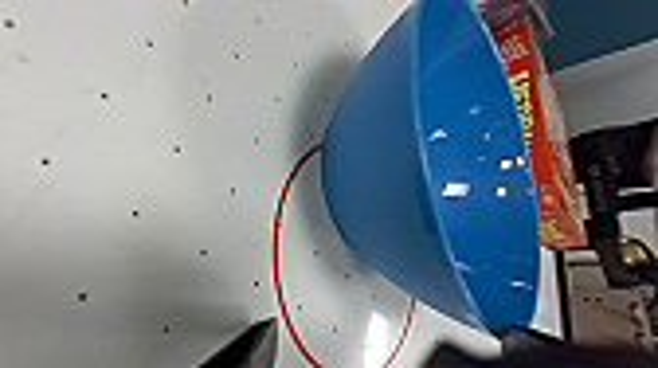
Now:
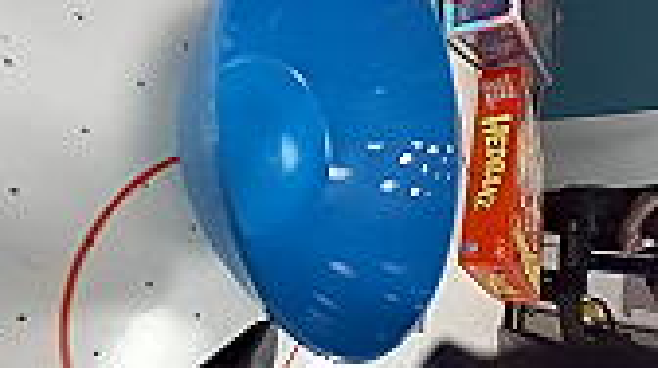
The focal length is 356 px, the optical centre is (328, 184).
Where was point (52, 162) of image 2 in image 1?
[247, 167]
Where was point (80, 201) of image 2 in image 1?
[266, 194]
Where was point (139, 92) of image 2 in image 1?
[279, 105]
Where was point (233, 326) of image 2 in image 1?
[370, 283]
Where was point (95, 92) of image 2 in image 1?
[257, 110]
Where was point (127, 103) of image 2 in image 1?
[275, 115]
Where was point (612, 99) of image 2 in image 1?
[609, 39]
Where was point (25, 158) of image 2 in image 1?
[233, 166]
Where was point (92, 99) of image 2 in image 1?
[256, 116]
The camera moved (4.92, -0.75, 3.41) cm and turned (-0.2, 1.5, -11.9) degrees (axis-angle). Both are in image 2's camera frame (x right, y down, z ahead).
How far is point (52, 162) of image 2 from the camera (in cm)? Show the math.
In image 1: (247, 167)
Lens distortion: small
Corrected for the turn = (247, 167) rotated by (0.2, -1.5, 11.9) degrees = (243, 148)
Parallax in x = 243 − 52 = 191 px
Pixels from centre = 243 − 328 = -85 px
Depth = (focal length × move right − pixels from centre × move ahead) / parallax = (356 × 4.92 − (-85) × 3.41) / 191 = (1751.52 − (-289.85)) / 191 = 2041.37 / 191 = 10.7 cm
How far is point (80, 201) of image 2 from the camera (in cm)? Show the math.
In image 1: (266, 194)
Lens distortion: small
Corrected for the turn = (266, 194) rotated by (0.2, -1.5, 11.9) degrees = (256, 179)
Parallax in x = 256 − 80 = 176 px
Pixels from centre = 256 − 328 = -72 px
Depth = (focal length × move right − pixels from centre × move ahead) / parallax = (356 × 4.92 − (-72) × 3.41) / 176 = (1751.52 − (-245.52)) / 176 = 1997.04 / 176 = 11.3 cm
